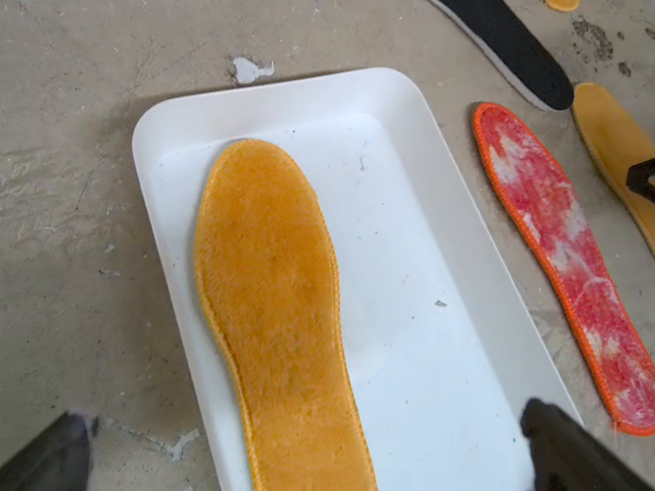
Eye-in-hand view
Approach-axis distance from fingertips to the fuzzy orange-yellow insole seen at <266, 279>, please. (in centimeters)
13.4 centimeters

Measure the sideways offset of the fuzzy orange-yellow insole seen at <266, 279> from the jaws. (in centimeters)
2.8 centimeters left

